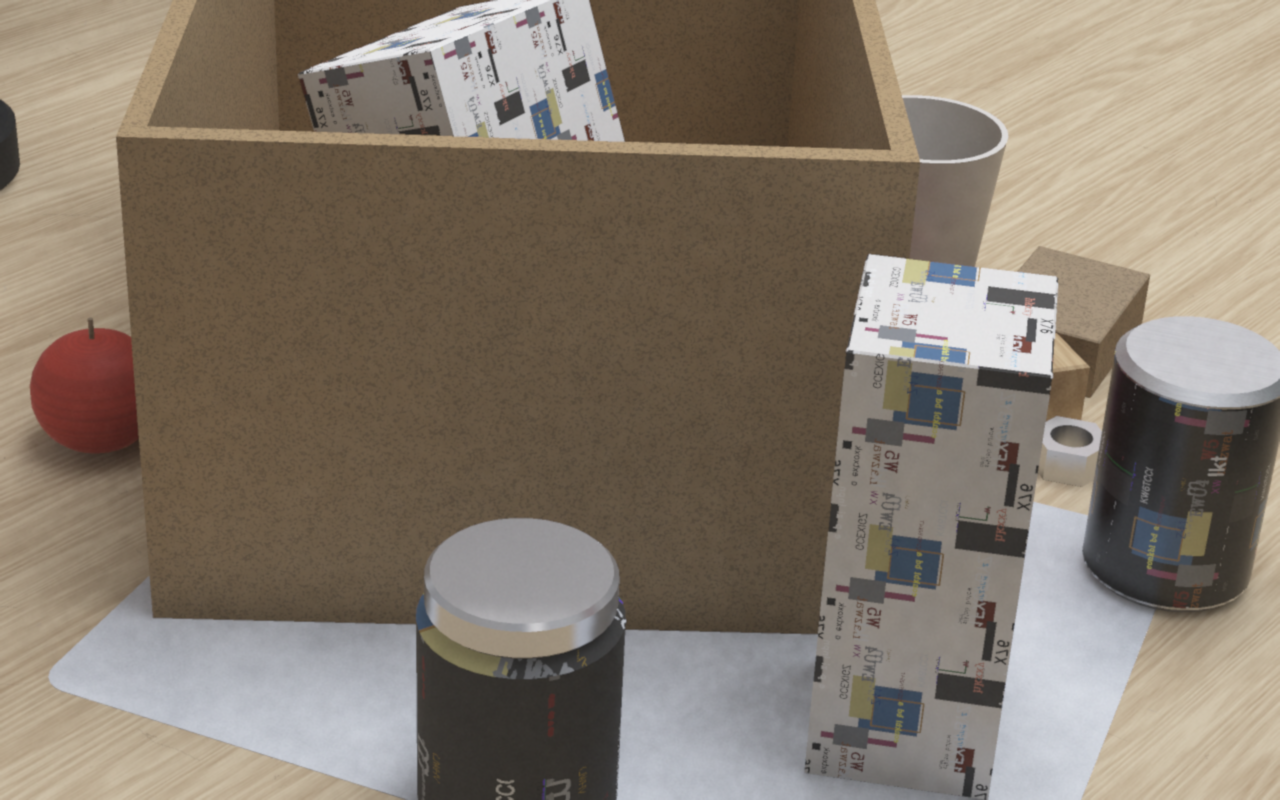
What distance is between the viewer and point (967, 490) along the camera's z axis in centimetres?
84.5

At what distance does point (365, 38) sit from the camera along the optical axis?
4.188 feet

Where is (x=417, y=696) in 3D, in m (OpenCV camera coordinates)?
(-0.081, 0.108, 0.866)

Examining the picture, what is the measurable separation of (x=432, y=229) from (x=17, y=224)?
47.5 centimetres

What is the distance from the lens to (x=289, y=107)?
4.253 feet

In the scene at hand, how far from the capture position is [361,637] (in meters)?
0.986

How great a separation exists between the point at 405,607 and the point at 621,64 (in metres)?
0.409

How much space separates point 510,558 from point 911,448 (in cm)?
14.9

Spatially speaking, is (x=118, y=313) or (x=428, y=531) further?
(x=118, y=313)

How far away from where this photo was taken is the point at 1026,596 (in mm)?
1032

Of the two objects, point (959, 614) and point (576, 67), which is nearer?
point (959, 614)

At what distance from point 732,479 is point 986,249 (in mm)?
408

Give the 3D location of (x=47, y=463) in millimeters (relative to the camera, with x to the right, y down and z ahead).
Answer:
(-273, 29, 1091)

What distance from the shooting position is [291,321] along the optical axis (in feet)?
3.020

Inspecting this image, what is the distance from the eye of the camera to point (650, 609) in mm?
993

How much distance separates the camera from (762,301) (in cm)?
91.9

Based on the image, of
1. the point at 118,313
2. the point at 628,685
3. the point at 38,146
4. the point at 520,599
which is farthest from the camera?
the point at 38,146

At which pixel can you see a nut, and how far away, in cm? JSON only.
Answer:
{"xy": [1069, 451], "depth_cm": 110.6}

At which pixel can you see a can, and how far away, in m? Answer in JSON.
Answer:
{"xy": [1184, 463], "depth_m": 0.985}
